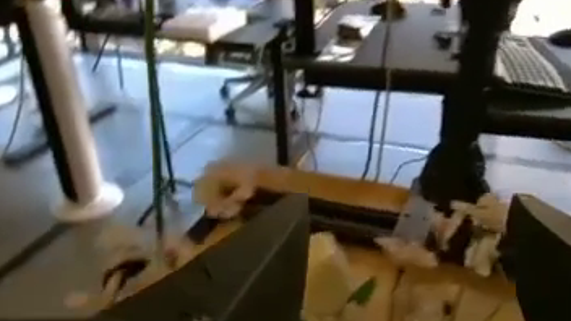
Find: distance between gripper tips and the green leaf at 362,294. 6.4 inches
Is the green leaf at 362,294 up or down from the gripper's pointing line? down
